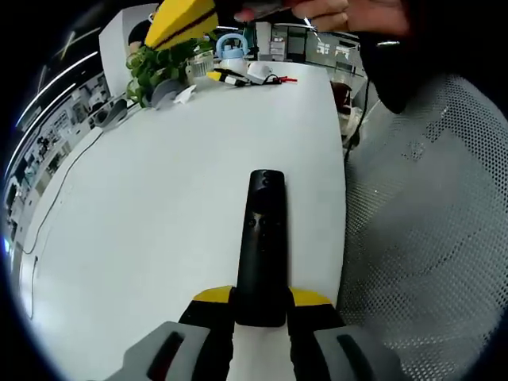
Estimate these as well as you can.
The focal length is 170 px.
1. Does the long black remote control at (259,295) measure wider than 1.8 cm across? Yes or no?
Yes
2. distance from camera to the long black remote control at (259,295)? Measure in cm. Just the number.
9.7
